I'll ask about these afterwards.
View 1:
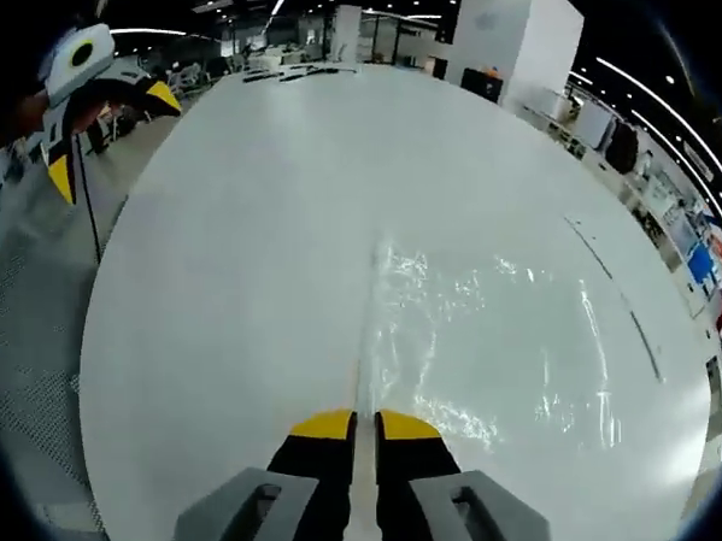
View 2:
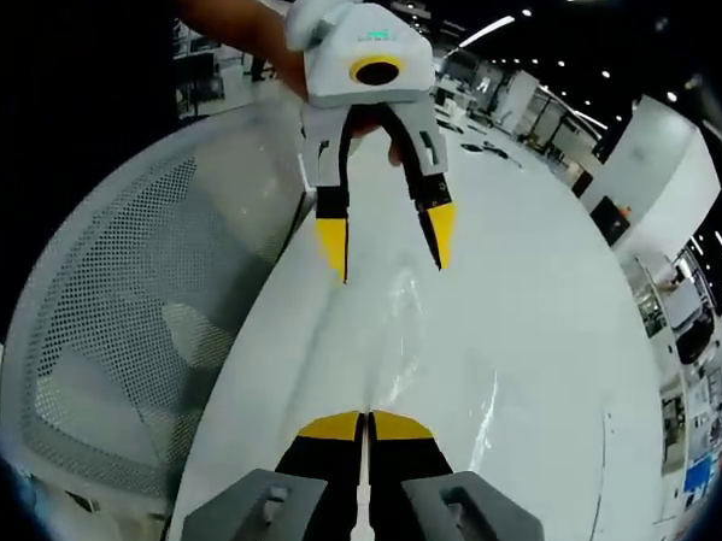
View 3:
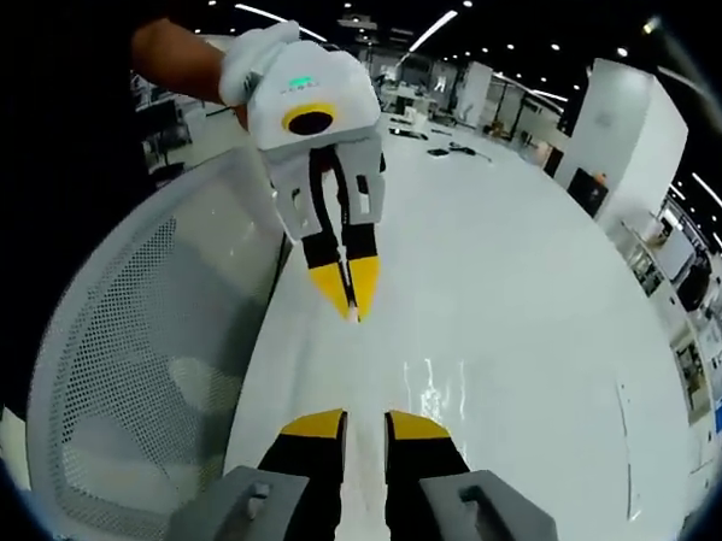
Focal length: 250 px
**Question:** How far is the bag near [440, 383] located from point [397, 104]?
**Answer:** Approx. 202.7 inches.

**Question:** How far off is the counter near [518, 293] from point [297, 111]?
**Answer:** Approx. 15.7 inches.

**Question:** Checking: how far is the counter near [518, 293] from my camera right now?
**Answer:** Approx. 14.0 inches.

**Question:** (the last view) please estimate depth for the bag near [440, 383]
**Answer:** Approx. 9.3 inches.

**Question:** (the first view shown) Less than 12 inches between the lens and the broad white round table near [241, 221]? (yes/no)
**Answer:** Yes.

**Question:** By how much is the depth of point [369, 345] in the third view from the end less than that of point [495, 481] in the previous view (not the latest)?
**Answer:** 1.0 inches.

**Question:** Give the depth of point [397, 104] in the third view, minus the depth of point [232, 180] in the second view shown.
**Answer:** 152.2 inches.

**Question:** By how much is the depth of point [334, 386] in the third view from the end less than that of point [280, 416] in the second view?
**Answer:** 2.1 inches.

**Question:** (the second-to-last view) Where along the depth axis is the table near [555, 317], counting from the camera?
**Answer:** Approx. 13.3 inches.

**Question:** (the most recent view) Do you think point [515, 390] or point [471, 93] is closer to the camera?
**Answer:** Point [515, 390].

